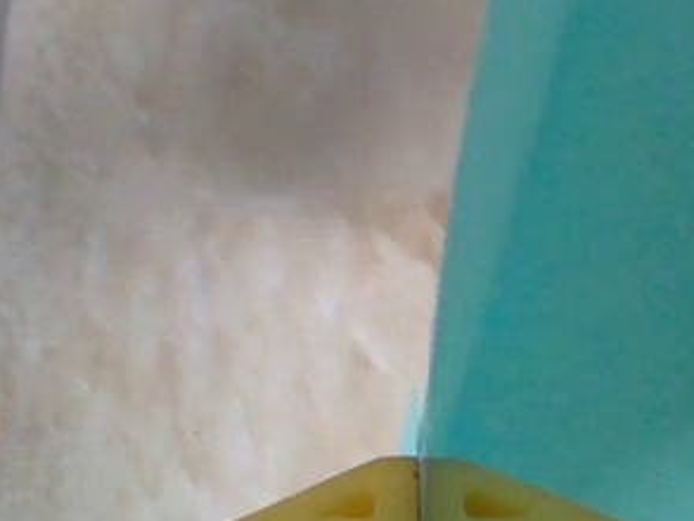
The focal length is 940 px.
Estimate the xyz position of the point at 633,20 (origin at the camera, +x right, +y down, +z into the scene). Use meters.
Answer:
(0.051, -0.042, 0.158)

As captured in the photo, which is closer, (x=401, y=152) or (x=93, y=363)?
(x=401, y=152)

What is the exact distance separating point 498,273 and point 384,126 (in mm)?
61

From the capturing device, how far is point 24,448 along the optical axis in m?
0.498

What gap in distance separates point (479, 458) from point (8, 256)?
1.444 feet

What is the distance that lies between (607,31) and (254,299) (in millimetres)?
153

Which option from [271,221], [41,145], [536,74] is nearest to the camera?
[536,74]

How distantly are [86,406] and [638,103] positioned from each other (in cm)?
31.9

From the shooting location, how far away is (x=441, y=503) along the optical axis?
0.271 feet

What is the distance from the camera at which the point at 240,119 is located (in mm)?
301

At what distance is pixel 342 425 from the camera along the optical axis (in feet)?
0.787

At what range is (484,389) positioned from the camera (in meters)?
0.188

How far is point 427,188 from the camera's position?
8.40 inches

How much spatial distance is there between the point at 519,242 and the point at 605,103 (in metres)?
0.033

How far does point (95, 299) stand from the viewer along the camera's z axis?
0.418m

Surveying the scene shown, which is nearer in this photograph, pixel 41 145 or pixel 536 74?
pixel 536 74

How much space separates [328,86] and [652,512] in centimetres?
14.6

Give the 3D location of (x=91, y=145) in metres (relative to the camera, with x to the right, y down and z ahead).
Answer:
(-0.118, -0.054, 0.439)

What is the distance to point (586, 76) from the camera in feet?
0.548

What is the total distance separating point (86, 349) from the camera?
1.386 feet

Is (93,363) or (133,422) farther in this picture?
(93,363)

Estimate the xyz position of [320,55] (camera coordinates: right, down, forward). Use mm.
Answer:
(-7, -58, 259)

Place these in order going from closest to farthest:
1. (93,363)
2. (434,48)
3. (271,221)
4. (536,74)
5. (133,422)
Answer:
(536,74) → (434,48) → (271,221) → (133,422) → (93,363)
